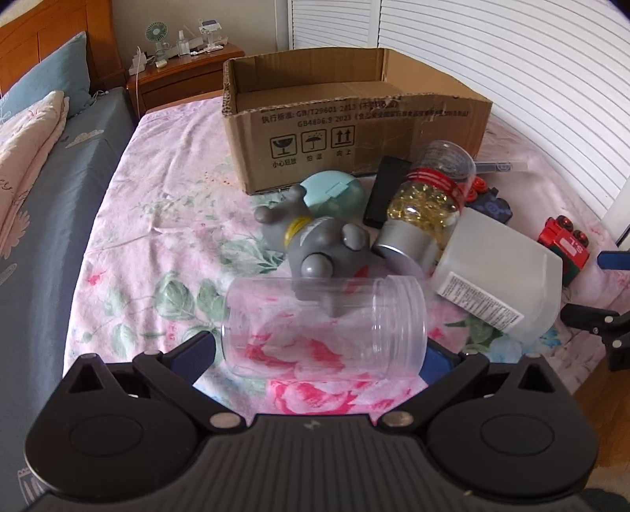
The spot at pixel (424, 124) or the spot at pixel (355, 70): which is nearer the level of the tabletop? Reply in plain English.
The spot at pixel (355, 70) is lower.
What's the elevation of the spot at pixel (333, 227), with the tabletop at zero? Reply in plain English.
Its height is 40 mm.
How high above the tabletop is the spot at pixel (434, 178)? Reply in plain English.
Its height is 56 mm.
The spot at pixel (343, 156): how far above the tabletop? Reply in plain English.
It's 24 mm up.
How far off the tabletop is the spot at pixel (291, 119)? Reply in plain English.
It's 65 mm up.
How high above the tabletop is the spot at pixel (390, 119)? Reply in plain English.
Its height is 56 mm.
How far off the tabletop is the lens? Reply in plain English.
The camera is at 159 mm.
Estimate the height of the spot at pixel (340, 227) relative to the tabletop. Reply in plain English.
Its height is 38 mm.
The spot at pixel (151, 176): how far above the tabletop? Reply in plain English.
Its height is 0 mm.
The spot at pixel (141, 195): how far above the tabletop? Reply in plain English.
Its height is 0 mm.
